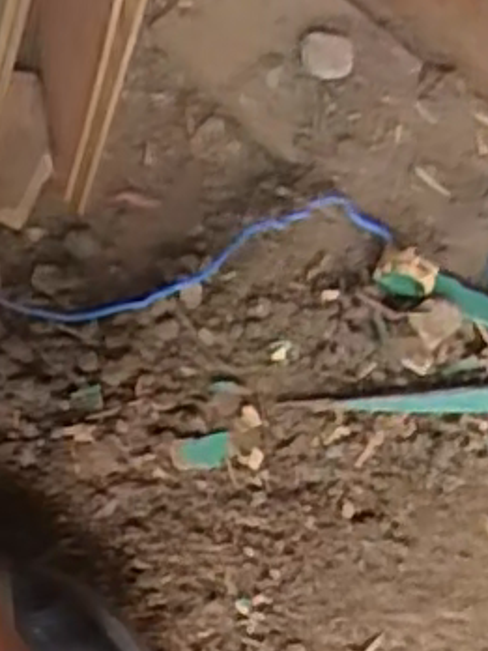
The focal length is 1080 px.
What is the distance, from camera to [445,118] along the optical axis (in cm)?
55.4

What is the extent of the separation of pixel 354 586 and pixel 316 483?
0.050 meters

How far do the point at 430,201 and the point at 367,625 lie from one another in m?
0.210

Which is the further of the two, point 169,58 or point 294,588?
point 169,58

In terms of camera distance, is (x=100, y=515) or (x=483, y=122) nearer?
(x=100, y=515)

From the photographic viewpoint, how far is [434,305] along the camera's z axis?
0.506 m

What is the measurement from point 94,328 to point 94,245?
0.060m

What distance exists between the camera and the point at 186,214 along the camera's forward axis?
0.532 m

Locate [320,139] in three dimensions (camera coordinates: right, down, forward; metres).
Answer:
(0.036, -0.089, 0.538)

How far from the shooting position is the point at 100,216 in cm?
53.9

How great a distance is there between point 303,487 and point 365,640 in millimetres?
73

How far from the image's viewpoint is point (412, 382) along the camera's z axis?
1.632 ft

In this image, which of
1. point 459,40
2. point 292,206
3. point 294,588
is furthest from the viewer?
point 459,40

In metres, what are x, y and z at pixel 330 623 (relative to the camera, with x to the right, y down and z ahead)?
(0.037, 0.126, 0.453)

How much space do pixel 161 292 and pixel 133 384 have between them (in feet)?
0.138

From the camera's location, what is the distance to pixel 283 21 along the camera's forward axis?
563 mm

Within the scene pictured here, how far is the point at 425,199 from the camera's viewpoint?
54.2 centimetres

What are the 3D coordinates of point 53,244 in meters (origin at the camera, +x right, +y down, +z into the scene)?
(-0.093, -0.039, 0.531)

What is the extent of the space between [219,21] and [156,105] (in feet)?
0.179

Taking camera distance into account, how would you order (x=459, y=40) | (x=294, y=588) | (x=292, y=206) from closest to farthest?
1. (x=294, y=588)
2. (x=292, y=206)
3. (x=459, y=40)

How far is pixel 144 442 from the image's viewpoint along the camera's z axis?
47.3cm

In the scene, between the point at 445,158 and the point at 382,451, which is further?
the point at 445,158

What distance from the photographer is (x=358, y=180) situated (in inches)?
20.75
